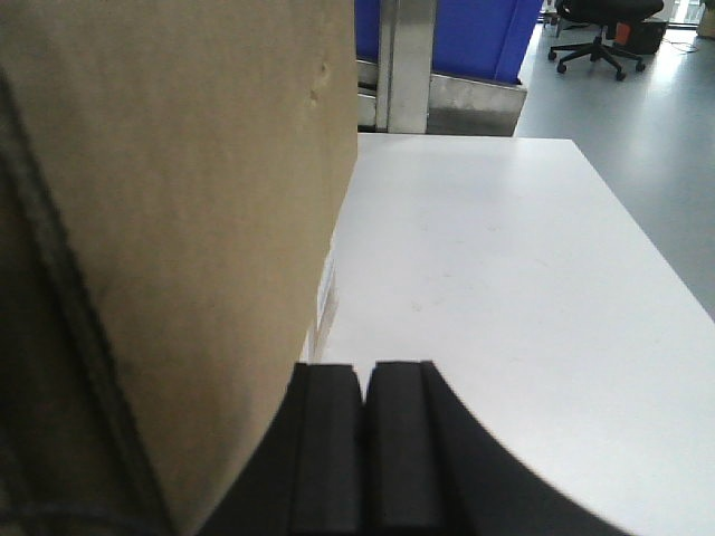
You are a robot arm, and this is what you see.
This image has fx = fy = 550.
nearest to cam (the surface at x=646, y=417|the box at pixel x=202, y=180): box at pixel x=202, y=180
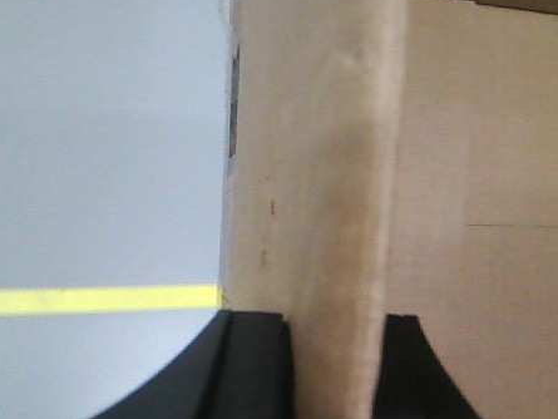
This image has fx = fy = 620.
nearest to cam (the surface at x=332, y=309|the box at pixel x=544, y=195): surface at x=332, y=309
